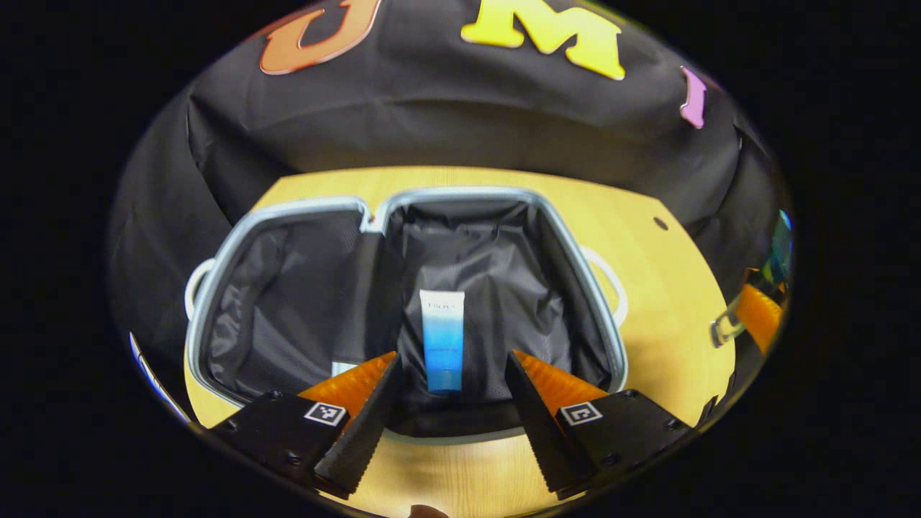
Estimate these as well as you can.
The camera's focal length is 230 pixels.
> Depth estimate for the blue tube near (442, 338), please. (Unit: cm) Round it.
Around 21 cm.
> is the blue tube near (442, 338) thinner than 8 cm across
yep
